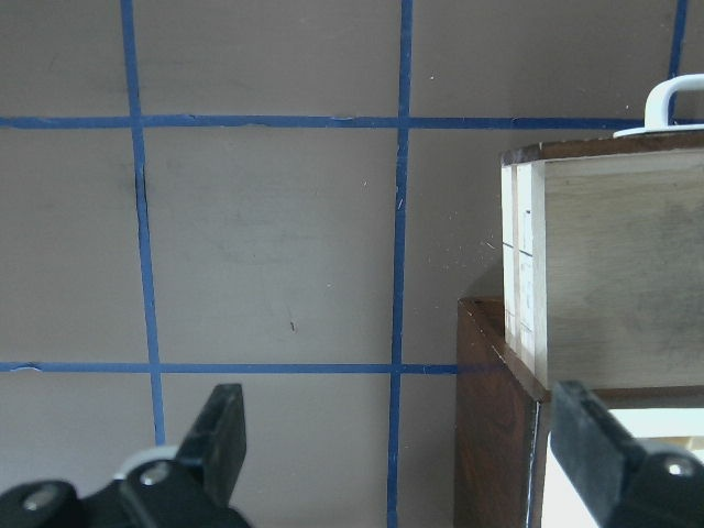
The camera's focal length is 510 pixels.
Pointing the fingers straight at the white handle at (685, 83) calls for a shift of 0.181 meters right and 0.113 meters up.
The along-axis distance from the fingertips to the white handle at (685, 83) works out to 0.181 meters.
